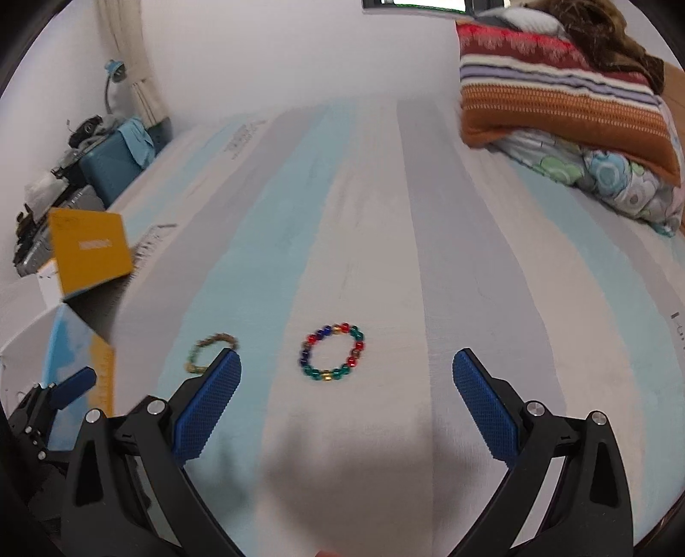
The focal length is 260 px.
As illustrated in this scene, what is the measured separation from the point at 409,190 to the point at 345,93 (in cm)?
68.8

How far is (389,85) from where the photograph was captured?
802 millimetres

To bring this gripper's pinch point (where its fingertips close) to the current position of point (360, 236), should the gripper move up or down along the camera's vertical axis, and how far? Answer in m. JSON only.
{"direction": "up", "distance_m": 0.097}

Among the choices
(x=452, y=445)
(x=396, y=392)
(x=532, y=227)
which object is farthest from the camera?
(x=532, y=227)

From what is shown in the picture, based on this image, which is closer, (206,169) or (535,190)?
(535,190)

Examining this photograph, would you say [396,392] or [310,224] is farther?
[310,224]

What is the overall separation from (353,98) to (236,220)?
75.7 cm

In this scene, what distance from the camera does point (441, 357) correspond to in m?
0.237

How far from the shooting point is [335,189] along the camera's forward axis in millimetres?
481

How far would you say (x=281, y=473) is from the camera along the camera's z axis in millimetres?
174

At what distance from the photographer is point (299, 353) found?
0.254 m

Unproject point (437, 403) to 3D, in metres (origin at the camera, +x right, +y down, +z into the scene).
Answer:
(0.078, 0.111, 0.207)

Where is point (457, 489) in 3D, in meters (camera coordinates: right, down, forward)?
(0.088, 0.173, 0.151)

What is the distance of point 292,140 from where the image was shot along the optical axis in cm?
68.8

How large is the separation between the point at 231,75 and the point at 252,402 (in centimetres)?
117.6

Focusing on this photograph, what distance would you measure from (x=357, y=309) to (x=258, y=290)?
129 millimetres

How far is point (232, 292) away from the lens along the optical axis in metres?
0.319

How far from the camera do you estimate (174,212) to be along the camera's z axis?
1.681ft

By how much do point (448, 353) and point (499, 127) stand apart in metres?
0.616

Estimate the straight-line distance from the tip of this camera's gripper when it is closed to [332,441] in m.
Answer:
0.120

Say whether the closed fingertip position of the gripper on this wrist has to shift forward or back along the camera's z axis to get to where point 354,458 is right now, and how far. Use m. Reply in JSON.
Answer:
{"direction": "forward", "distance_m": 0.052}

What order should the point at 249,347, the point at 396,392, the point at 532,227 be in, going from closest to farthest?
the point at 396,392
the point at 249,347
the point at 532,227

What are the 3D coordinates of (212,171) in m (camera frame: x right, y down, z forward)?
(-0.392, -0.309, 0.639)

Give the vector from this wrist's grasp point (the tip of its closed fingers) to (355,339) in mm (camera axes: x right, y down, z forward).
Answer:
(5, 23, 130)

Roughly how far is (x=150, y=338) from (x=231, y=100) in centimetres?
105.0

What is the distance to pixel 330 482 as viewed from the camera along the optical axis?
0.552ft

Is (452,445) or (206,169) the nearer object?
(452,445)
